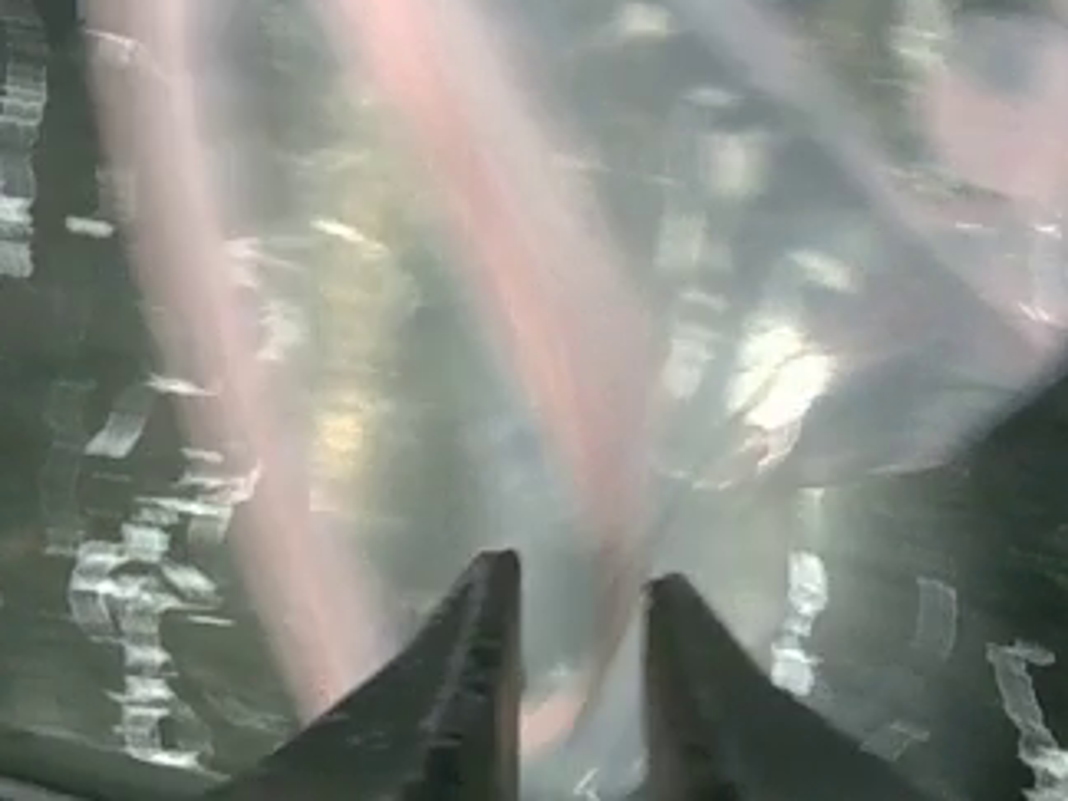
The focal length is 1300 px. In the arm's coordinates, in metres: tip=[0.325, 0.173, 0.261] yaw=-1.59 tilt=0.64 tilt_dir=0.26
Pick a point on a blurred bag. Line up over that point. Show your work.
Blurred bag: at (835, 47)
Where the gripper would land: (749, 278)
Error right in the picture: about 0.023 m
Error up in the picture: about 0.066 m
Picture right, in the arm's axes = (cos(yaw), sin(yaw)) = (cos(-1.59), sin(-1.59)) = (-0.019, -1.000)
Picture up, in the arm's axes = (-sin(yaw), cos(yaw)) = (1.000, -0.019)
Move = error right * picture right + error up * picture up = 0.023 * (-0.019, -1.000) + 0.066 * (1.000, -0.019) = (0.066, -0.024) m
Goal = tip + move = (0.325, 0.173) + (0.066, -0.024) = (0.391, 0.149) m
Distance to move = sqrt(0.066^2 + (-0.024)^2) = 0.070 m
Lined up already (within 0.02 m)? 0.070 >= 0.02, so no
